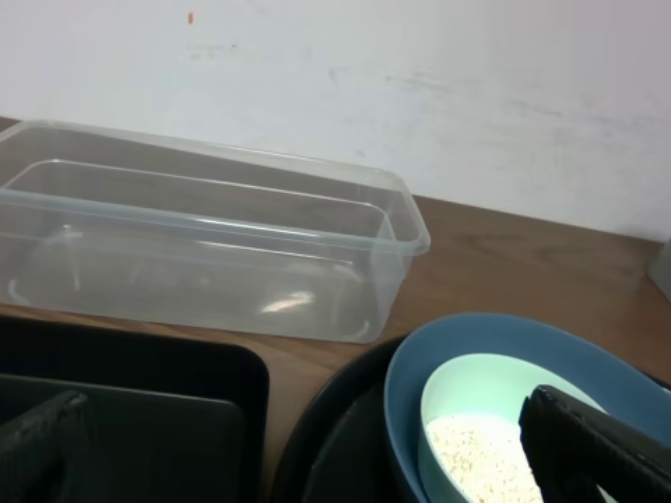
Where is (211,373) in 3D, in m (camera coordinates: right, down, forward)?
(-0.077, 0.076, 0.276)

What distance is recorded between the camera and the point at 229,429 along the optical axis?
26.6 centimetres

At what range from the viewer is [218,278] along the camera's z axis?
1.005ft

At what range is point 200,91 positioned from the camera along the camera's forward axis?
55.8 cm

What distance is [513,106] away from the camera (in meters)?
0.556

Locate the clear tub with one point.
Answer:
(181, 239)

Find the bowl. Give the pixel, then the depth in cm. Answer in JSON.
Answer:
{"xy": [473, 398], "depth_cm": 29.5}

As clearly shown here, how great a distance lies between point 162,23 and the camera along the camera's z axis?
20.46 inches

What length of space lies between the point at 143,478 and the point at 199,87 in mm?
464

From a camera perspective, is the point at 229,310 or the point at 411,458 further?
the point at 229,310

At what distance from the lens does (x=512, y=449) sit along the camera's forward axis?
0.937 feet

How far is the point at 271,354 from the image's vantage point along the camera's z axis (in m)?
0.328

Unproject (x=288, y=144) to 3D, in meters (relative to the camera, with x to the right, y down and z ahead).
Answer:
(-0.062, -0.139, 0.589)

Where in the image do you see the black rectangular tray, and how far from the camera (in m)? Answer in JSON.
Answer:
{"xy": [69, 377], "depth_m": 0.268}

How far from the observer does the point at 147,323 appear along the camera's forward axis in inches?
12.88

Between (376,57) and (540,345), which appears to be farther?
(376,57)

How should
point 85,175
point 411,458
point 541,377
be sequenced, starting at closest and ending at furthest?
1. point 411,458
2. point 541,377
3. point 85,175

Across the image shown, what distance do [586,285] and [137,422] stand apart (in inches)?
18.27

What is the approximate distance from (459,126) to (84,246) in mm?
451

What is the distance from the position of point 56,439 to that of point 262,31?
0.530 m
